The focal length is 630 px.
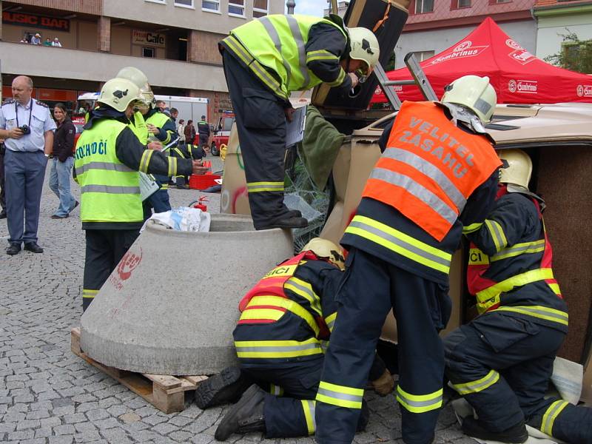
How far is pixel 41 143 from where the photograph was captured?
6.80m

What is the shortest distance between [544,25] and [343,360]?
24.6m

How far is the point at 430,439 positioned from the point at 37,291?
378cm

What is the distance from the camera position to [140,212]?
4398 millimetres

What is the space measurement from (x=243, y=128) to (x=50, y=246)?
13.5 feet

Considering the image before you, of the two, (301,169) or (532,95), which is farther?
(532,95)

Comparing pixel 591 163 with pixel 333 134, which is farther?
pixel 333 134

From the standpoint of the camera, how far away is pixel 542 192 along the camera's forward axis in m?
3.52

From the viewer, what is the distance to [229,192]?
16.8 feet

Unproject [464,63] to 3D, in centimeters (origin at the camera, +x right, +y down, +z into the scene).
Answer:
(238, -225, 898)

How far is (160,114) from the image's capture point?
688cm

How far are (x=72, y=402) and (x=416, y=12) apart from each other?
26.7 metres

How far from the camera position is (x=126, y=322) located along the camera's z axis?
3332mm

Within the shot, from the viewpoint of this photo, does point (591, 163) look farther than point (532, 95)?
No

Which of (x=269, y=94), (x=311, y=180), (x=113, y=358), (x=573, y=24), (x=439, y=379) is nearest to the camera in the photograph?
(x=439, y=379)

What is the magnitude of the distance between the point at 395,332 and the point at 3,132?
498 centimetres

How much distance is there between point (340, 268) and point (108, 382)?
143 cm

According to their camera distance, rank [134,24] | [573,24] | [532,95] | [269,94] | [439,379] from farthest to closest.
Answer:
1. [134,24]
2. [573,24]
3. [532,95]
4. [269,94]
5. [439,379]

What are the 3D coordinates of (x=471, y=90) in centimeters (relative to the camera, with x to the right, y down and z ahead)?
(83, -62, 298)

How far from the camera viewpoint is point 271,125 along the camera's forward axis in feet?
12.7

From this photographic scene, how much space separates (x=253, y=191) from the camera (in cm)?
393

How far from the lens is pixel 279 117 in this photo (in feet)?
12.8

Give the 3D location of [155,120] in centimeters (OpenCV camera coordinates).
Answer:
(-149, -107, 673)
